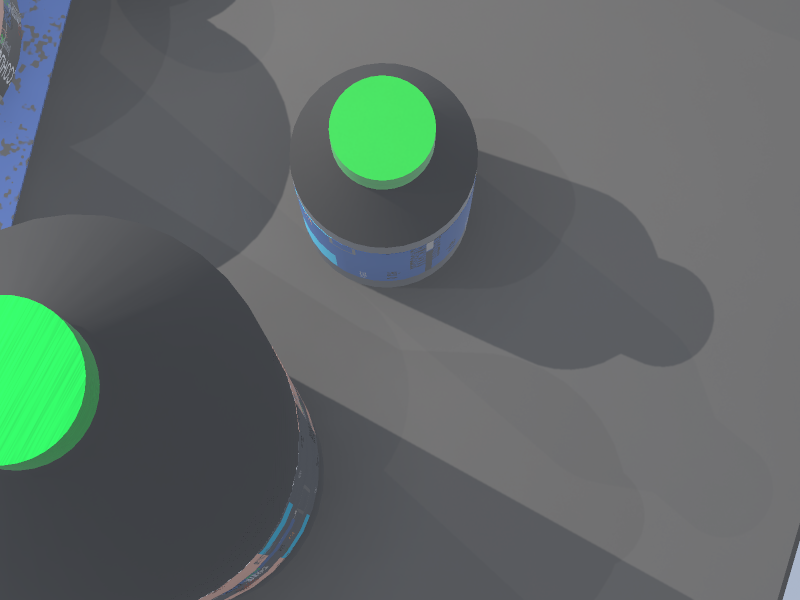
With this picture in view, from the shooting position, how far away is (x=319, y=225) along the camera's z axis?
23.15 inches

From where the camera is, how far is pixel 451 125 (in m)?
0.57

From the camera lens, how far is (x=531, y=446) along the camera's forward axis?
0.65 meters

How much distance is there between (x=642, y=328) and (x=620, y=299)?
1.2 centimetres

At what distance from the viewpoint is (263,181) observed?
2.185ft

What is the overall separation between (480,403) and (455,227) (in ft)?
0.25

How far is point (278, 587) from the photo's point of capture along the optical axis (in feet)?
2.12

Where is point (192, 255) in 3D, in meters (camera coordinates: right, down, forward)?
(-0.045, -0.010, 0.424)

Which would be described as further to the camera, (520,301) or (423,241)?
(520,301)

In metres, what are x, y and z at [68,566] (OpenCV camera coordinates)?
(-0.067, 0.053, 0.396)

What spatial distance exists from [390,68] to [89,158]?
133 mm

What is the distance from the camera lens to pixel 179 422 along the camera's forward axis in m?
0.39

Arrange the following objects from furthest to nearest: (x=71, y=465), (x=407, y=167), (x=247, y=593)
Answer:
1. (x=247, y=593)
2. (x=407, y=167)
3. (x=71, y=465)

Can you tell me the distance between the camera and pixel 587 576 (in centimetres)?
64.7

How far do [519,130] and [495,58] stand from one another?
0.03 metres

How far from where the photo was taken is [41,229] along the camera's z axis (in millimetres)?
420

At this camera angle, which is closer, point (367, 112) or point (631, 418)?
point (367, 112)

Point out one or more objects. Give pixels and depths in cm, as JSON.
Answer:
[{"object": "bottle", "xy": [384, 173], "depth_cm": 54.8}]
